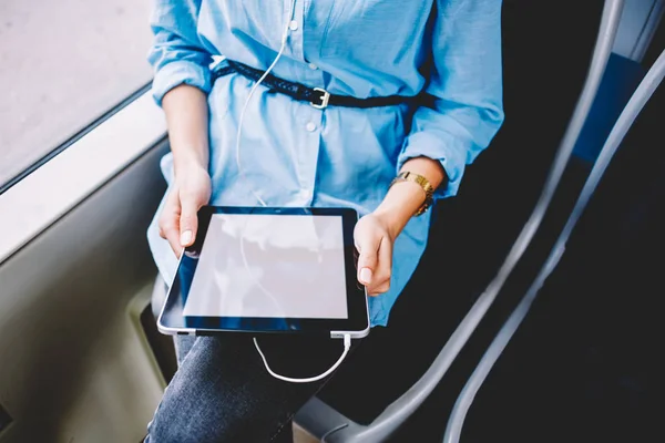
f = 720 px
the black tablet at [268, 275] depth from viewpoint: 737 mm
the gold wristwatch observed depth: 818 mm
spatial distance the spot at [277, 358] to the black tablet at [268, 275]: 108 mm
